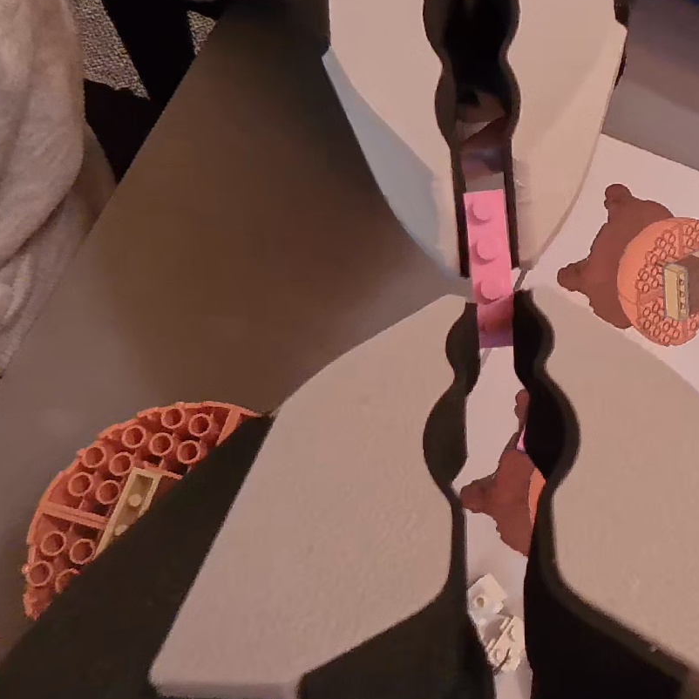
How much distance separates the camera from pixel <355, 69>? The camera is 154 mm from pixel <355, 69>.
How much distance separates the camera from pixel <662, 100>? The camera is 285 mm from pixel <662, 100>.
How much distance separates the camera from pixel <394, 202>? The camera is 154 mm from pixel <394, 202>.
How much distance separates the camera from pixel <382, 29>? The camera is 154 mm from pixel <382, 29>.
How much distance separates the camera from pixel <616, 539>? The camera is 72 mm from pixel <616, 539>.
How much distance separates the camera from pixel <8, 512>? The camera is 274 mm from pixel <8, 512>.
